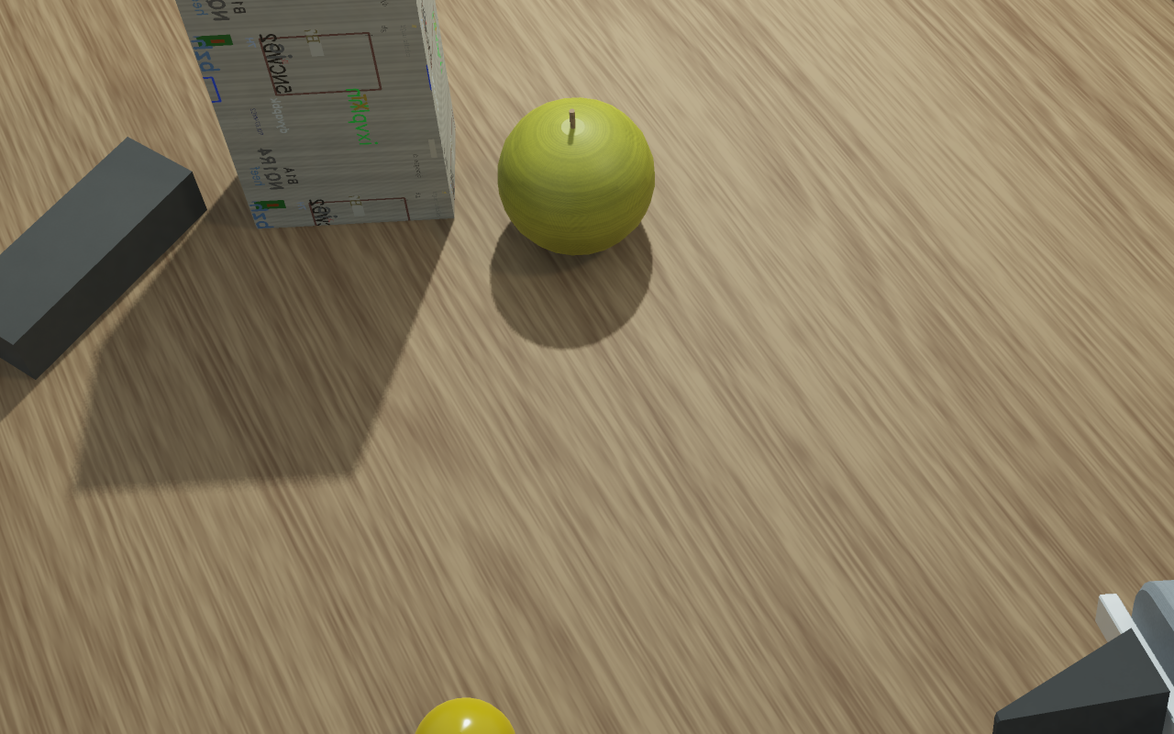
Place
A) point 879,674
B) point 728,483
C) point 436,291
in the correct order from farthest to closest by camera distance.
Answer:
point 436,291
point 728,483
point 879,674

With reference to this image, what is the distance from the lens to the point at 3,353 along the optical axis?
26.27 inches

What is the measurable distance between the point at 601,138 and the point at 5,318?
277mm

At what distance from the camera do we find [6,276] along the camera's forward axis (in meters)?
0.666

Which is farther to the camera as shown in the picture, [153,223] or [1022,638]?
[153,223]

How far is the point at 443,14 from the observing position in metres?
0.790

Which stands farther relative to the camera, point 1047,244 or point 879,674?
point 1047,244

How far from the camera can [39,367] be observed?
26.27 inches

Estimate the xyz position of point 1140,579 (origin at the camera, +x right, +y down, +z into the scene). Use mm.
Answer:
(225, 86, 595)

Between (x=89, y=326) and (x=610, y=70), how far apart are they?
0.290 meters

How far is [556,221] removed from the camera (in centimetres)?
65.4

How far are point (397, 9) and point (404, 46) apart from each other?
20 millimetres

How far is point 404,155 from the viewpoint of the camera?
2.205 ft

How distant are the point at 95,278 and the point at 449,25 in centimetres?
23.7

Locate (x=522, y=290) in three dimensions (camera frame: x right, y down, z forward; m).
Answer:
(-0.030, -0.036, 0.687)

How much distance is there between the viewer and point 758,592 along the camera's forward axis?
59.8 centimetres

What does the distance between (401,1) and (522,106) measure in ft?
0.532

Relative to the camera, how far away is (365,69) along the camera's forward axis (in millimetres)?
626

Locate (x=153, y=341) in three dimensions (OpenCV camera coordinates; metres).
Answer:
(-0.200, -0.012, 0.678)

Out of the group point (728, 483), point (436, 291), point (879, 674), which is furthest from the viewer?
point (436, 291)

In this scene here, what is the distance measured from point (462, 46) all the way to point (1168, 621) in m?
0.494

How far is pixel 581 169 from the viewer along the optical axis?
0.644m

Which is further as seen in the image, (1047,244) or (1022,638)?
(1047,244)
